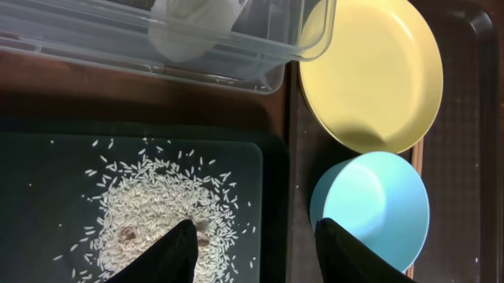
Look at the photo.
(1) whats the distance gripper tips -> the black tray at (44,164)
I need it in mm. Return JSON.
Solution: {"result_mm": 191}
